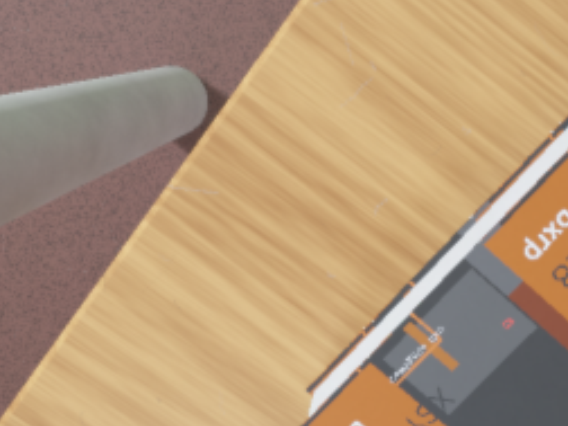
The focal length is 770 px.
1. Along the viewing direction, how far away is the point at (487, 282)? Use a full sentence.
From where the picture was taken, the point at (487, 282) is about 0.177 meters away.
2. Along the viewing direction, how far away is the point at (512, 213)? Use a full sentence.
From where the picture was taken, the point at (512, 213) is about 0.172 meters away.
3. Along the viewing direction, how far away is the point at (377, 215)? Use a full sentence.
From where the picture was taken, the point at (377, 215) is about 0.201 meters away.
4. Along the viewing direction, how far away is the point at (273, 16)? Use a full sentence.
From where the picture was taken, the point at (273, 16) is about 0.992 meters away.
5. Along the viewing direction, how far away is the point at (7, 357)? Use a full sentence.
From where the picture was taken, the point at (7, 357) is about 1.164 meters away.
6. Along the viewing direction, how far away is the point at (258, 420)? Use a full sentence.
From where the picture was taken, the point at (258, 420) is about 0.221 meters away.
